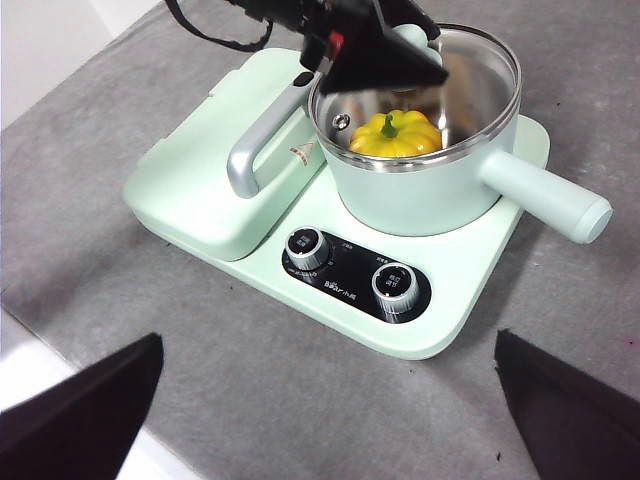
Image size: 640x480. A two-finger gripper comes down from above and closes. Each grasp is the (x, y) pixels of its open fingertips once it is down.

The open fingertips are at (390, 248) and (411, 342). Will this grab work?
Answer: No

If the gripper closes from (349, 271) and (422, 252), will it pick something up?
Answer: No

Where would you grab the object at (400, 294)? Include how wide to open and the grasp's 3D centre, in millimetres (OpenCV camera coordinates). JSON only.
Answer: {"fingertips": [[361, 300], [432, 284]], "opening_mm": 54, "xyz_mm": [52, 41, 338]}

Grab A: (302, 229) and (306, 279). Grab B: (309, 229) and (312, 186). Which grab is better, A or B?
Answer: A

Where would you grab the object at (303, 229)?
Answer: [[293, 286], [298, 224]]

